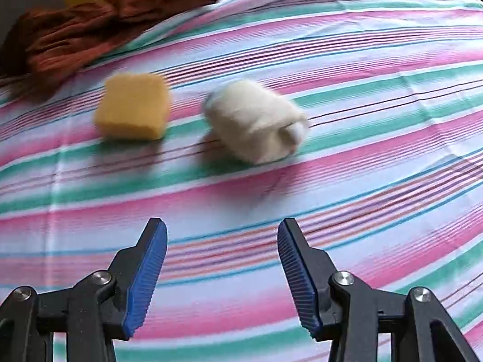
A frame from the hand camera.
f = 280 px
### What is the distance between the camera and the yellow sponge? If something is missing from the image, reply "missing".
The camera is 8.5 in from the yellow sponge.

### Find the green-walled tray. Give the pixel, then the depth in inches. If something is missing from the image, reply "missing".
missing

